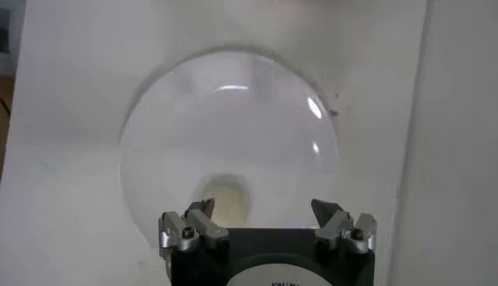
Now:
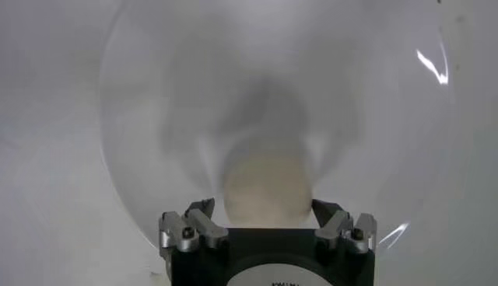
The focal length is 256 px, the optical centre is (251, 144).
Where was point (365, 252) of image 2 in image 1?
on the gripper
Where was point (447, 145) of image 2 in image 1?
[335, 194]
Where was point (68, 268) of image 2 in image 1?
[79, 257]
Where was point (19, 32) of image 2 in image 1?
[73, 107]
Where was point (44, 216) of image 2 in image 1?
[69, 221]
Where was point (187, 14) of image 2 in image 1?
[176, 106]
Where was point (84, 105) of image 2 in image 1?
[105, 152]
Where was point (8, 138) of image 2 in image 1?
[54, 169]
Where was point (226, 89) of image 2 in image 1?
[195, 150]
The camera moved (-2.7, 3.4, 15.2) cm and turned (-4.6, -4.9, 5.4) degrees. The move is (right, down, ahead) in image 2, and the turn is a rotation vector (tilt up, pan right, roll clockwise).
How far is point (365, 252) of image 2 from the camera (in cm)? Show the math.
In image 1: it moves with the camera, so can't triangulate
Depth ≈ 14.6 cm
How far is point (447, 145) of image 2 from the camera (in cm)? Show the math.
In image 1: (335, 194)
Lens distortion: small
With the camera's turn undone = (335, 194) rotated by (4.6, 4.9, -5.4) degrees = (362, 165)
Shift in x = 362 - 447 = -85 px
Pixels from centre = 362 - 251 = 111 px
Depth = (focal length * move right - pixels from centre * move ahead) / shift = (256 * (-2.7) - 111 * 15.2) / (-85) = (-691.2 - 1687.2) / (-85) = -2378.4 / (-85) = 28.0 cm
